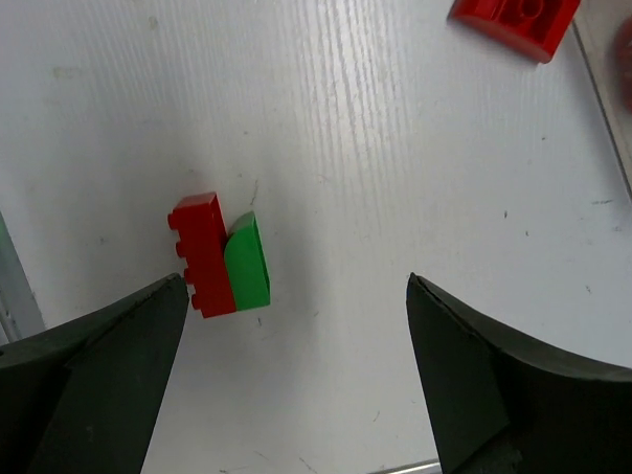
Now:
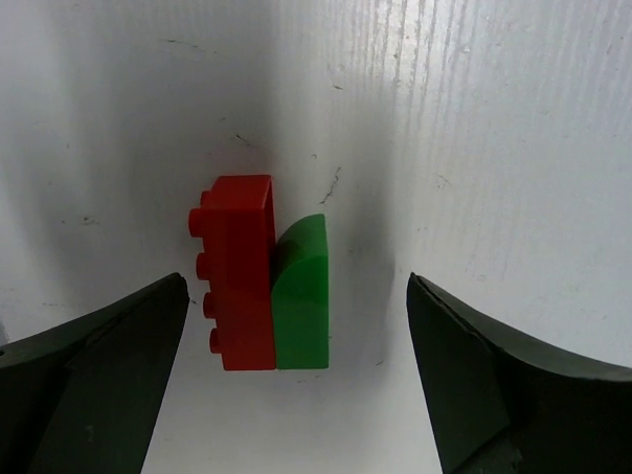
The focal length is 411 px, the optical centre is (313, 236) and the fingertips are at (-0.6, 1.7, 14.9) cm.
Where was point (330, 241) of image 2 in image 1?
[260, 228]
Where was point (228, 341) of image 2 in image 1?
[204, 299]
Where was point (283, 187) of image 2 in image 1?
[224, 198]
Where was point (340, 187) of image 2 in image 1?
[260, 193]
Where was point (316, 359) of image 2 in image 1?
[261, 300]
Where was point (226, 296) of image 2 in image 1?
[198, 269]
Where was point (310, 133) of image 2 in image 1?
[235, 162]
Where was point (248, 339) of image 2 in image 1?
[216, 294]
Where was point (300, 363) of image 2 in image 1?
[252, 304]
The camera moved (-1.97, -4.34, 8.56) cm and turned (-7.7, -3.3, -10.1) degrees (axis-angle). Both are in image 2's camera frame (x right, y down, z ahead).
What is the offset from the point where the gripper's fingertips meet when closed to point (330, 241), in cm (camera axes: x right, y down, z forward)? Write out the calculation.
In image 1: (260, 228)
Lens distortion: small
Corrected for the turn = (260, 228) rotated by (7.7, 3.3, 10.1) degrees = (290, 166)
Disparity in y = 166 − 241 = -75 px
Pixels from centre = 166 − 236 = -70 px
Depth = (focal length × move down − pixels from centre × move ahead) ÷ disparity = (411 × (-4.34) − (-70) × 8.56) ÷ (-75) = (-1783.74 − (-599.2)) ÷ (-75) = -1184.54 ÷ (-75) = 15.8 cm
Right of the camera = (x − centre x) × depth ÷ focal length = (330 − 313) × 15.8 ÷ 411 = 0.7 cm
Down from the camera = (y − centre y) × depth ÷ focal length = (241 − 236) × 15.8 ÷ 411 = 0.2 cm
Offset = (right, down, depth) − fingertips = (0.7, 0.2, 15.8) − (-0.6, 1.7, 14.9) = (1.3, -1.5, 0.9) cm
Between the fingers? no
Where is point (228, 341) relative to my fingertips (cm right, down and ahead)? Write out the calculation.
In image 1: (204, 299)
Lens distortion: small
Corrected for the turn = (204, 299) rotated by (7.7, 3.3, 10.1) degrees = (225, 226)
Disparity in y = 226 − 341 = -115 px
Pixels from centre = 226 − 236 = -10 px
Depth = (focal length × move down − pixels from centre × move ahead) ÷ disparity = (411 × (-4.34) − (-10) × 8.56) ÷ (-115) = (-1783.74 − (-85.6)) ÷ (-115) = -1698.14 ÷ (-115) = 14.8 cm
Right of the camera = (x − centre x) × depth ÷ focal length = (228 − 313) × 14.8 ÷ 411 = -3.1 cm
Down from the camera = (y − centre y) × depth ÷ focal length = (341 − 236) × 14.8 ÷ 411 = 3.8 cm
Offset = (right, down, depth) − fingertips = (-3.1, 3.8, 14.8) − (-0.6, 1.7, 14.9) = (-2.5, 2.1, -0.1) cm
Between the fingers? maybe
